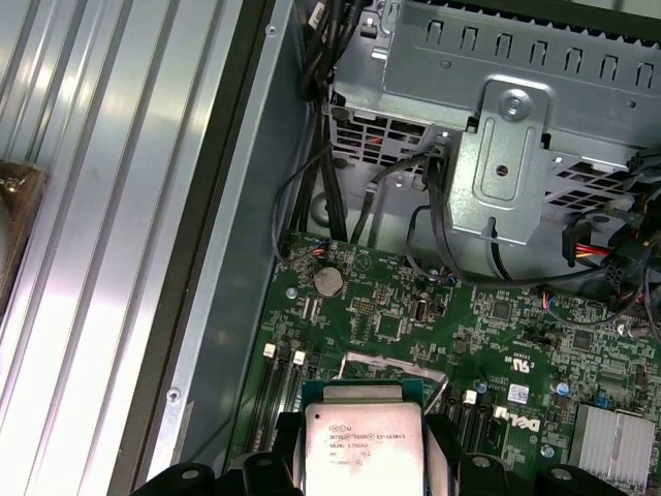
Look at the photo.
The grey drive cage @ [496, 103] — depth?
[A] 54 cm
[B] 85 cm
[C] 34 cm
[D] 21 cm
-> D
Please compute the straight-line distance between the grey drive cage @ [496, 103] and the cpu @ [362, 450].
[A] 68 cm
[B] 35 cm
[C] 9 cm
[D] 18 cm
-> D
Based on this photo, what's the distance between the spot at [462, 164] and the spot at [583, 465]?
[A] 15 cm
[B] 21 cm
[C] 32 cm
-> B
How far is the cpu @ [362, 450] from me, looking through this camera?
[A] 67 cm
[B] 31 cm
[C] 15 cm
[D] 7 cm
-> C
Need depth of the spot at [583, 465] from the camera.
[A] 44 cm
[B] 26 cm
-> B
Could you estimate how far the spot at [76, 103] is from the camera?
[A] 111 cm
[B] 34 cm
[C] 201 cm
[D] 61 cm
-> B
